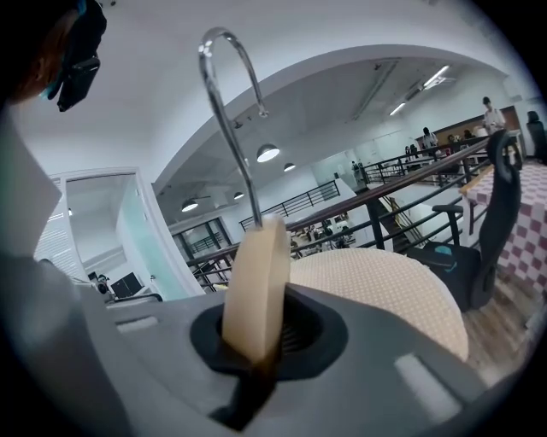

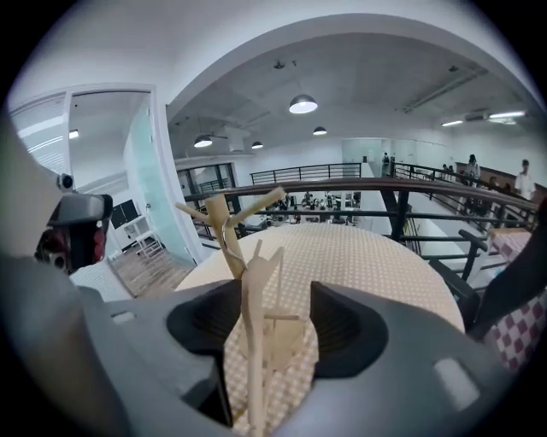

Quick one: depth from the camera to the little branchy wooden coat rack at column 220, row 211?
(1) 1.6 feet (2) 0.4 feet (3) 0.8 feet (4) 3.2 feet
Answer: 2
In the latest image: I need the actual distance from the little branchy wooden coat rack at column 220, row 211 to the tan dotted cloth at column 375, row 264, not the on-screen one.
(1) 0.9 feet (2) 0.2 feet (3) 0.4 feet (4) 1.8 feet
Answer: 4
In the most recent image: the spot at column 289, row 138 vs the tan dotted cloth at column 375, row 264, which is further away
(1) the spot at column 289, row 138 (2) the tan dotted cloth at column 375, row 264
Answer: 1
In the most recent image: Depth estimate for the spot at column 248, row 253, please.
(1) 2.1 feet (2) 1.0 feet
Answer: 1
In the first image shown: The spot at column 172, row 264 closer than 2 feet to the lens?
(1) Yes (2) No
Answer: 2
